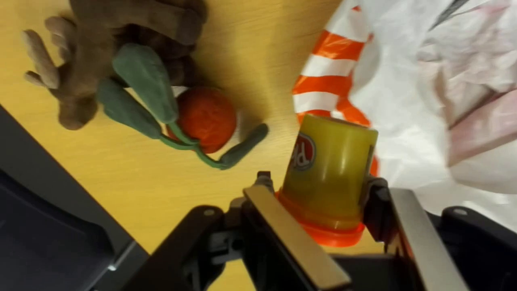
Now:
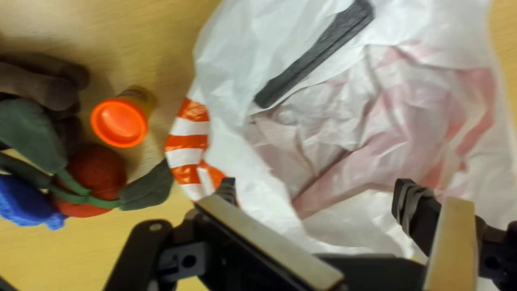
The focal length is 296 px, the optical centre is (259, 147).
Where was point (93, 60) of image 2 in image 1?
out of view
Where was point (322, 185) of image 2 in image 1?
[460, 134]
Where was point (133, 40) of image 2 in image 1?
out of view
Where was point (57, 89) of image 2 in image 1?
[187, 21]
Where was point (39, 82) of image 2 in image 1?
[171, 12]
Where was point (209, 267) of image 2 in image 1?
on the gripper
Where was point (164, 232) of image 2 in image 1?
on the gripper
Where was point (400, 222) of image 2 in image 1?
on the gripper
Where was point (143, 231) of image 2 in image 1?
on the gripper
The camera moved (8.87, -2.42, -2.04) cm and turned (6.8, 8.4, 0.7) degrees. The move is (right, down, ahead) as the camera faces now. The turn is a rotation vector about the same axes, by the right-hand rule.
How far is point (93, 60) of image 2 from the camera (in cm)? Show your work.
Match in image 1: out of view, so can't triangulate
Depth by eye ~ 31.0 cm
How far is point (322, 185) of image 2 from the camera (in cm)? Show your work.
Match in image 1: (460, 134)
Lens distortion: small
Corrected for the turn = (460, 134) rotated by (-6.8, -8.4, -0.7) degrees = (402, 167)
Shift in x = 402 - 322 = 80 px
Pixels from centre = 402 - 259 = 143 px
Depth = (focal length * move right - pixels from centre * move ahead) / shift = (296 * 8.87 - 143 * (-2.04)) / 80 = (2625.52 - (-291.72)) / 80 = 2917.24 / 80 = 36.5 cm
